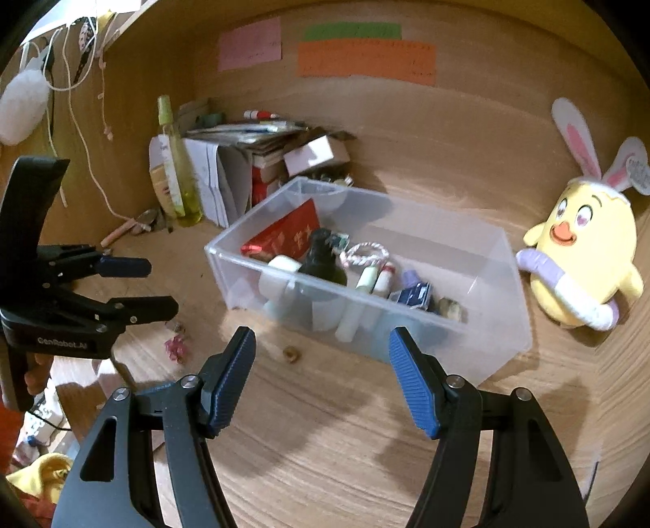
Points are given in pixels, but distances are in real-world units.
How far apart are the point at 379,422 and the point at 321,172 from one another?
0.320 metres

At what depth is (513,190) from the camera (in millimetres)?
265

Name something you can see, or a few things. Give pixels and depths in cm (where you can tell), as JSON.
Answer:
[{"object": "yellow plush chick", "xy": [585, 252]}, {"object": "red packet", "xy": [291, 236], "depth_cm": 27.0}, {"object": "white beaded bracelet", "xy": [364, 254]}, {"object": "clear plastic box", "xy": [479, 345]}, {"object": "orange paper note", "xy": [366, 61], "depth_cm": 25.7}]

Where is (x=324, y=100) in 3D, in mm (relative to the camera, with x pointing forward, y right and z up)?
(324, 6, 260)

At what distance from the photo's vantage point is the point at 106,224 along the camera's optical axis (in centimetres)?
33.3

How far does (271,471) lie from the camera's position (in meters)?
0.130

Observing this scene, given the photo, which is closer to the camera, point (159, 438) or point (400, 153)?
point (159, 438)

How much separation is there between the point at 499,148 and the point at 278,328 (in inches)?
14.00

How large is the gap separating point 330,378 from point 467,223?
214 mm

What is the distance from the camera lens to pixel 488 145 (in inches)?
9.92

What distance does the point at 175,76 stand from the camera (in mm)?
333

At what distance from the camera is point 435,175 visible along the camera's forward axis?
1.047ft

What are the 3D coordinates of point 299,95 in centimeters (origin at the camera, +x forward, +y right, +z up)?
(33.4, -3.4, 28.1)

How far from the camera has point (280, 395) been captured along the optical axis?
0.178 meters

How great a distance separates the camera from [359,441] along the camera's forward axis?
148mm

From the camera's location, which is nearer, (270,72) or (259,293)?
(259,293)

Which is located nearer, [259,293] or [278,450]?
[278,450]

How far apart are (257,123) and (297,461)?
0.433 metres
